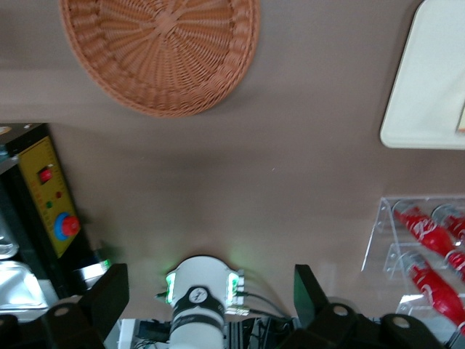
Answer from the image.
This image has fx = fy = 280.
- the basket at (167, 57) vertical offset from gripper line, gripper frame: up by 204 mm
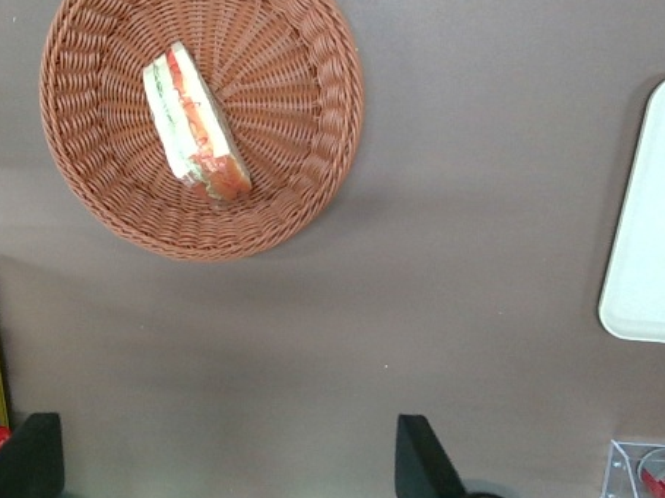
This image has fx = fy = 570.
- the reddish-brown wicker basket at (263, 29) vertical offset from gripper line, gripper frame: up by 186 mm
